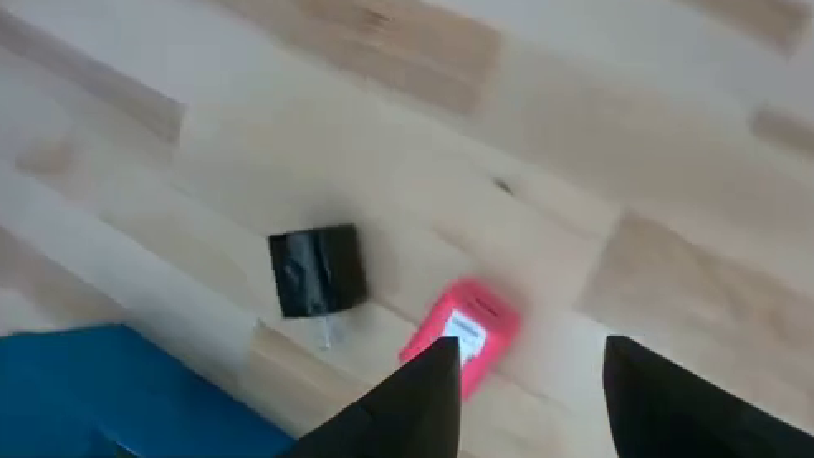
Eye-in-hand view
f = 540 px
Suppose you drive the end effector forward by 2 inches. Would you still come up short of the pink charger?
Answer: Yes.
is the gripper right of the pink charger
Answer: Yes.
